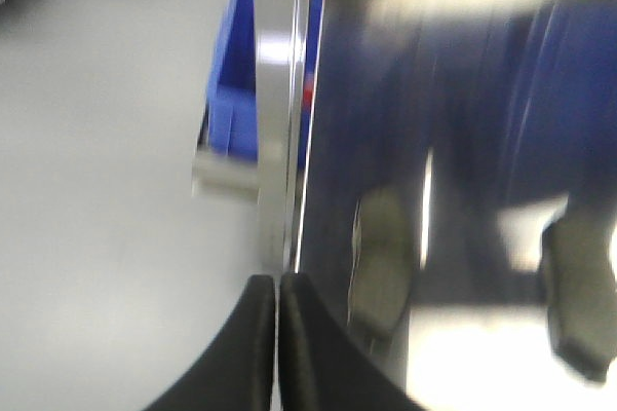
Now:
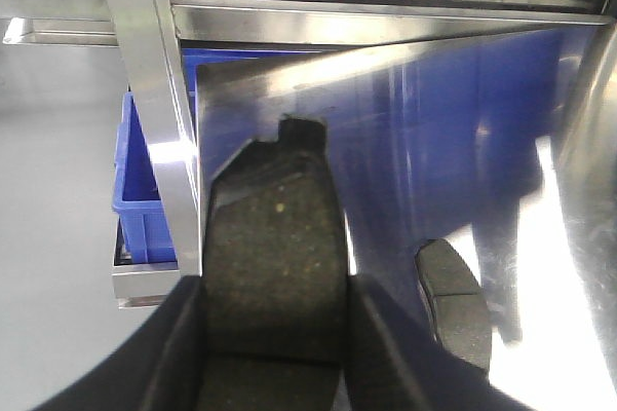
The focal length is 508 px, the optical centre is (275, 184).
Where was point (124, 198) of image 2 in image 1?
[219, 82]
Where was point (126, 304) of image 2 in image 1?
[200, 188]
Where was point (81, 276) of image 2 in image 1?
[158, 151]
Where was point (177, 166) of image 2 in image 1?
[281, 66]
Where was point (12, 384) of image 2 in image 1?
[85, 235]
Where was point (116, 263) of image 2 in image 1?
[198, 147]
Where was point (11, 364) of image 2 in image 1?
[87, 216]
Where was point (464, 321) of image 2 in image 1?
[595, 306]
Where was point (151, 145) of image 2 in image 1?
[262, 36]
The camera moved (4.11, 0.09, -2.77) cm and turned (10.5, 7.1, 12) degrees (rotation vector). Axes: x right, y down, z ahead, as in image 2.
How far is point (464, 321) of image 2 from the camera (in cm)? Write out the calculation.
Match in image 1: (595, 306)
Lens distortion: small
Corrected for the turn = (595, 306) rotated by (-10.5, -7.1, -12) degrees = (553, 333)
Disparity in x = 553 − 464 = 89 px
Pixels from centre = 553 − 275 = 278 px
Depth = (focal length × move right − pixels from centre × move ahead) / disparity = (508 × 4.11 − 278 × (-2.77)) / 89 = (2087.88 − (-770.06)) / 89 = 2857.94 / 89 = 32.1 cm
